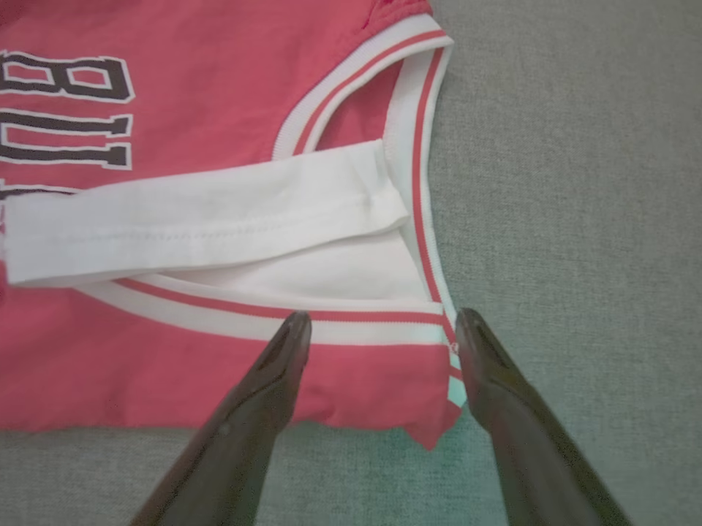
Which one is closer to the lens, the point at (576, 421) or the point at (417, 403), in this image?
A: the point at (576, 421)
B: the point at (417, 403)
B
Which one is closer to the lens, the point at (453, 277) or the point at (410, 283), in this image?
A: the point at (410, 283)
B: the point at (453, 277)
A
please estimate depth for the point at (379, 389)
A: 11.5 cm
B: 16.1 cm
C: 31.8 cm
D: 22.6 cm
A
